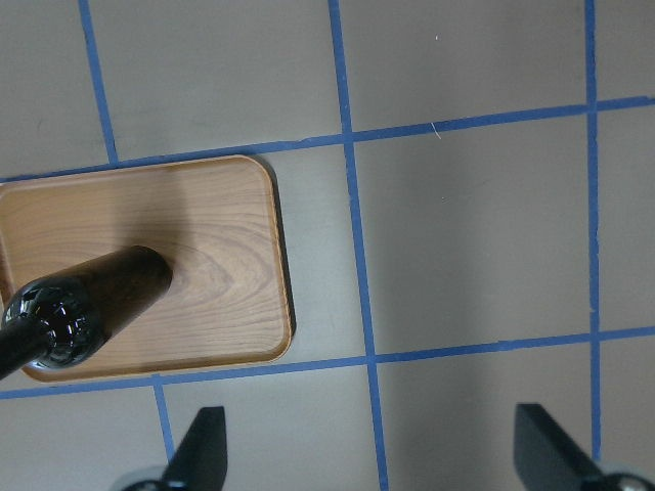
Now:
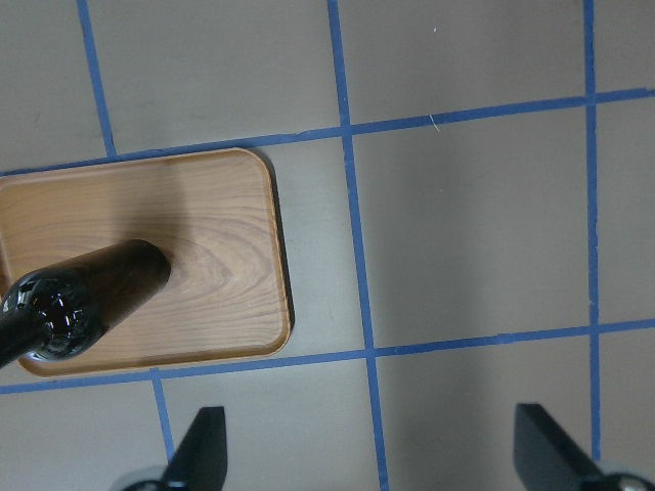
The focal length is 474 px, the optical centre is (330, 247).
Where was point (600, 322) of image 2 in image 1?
[600, 330]
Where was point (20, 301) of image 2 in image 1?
[23, 310]
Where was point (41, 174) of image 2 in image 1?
[43, 180]
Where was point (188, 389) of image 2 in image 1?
[189, 395]
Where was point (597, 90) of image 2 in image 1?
[598, 98]
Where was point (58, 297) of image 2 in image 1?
[61, 305]
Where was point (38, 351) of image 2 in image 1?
[40, 360]
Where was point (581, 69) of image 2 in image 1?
[583, 77]
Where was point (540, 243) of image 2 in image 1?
[541, 251]
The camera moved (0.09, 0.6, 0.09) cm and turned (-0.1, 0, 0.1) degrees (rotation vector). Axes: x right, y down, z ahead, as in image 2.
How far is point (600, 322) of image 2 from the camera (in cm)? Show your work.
In image 1: (600, 330)
Lens distortion: small
Without the rotation = (600, 330) rotated by (0.1, 0, -0.1) degrees = (600, 329)
Parallax in y = 329 - 322 = 7 px, too small to triangulate
Depth ~ 50.8 cm
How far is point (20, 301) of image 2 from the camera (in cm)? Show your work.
In image 1: (23, 310)
Lens distortion: small
Without the rotation = (23, 310) rotated by (0.1, 0, -0.1) degrees = (23, 310)
Parallax in y = 310 - 301 = 9 px, too small to triangulate
Depth ~ 33.6 cm
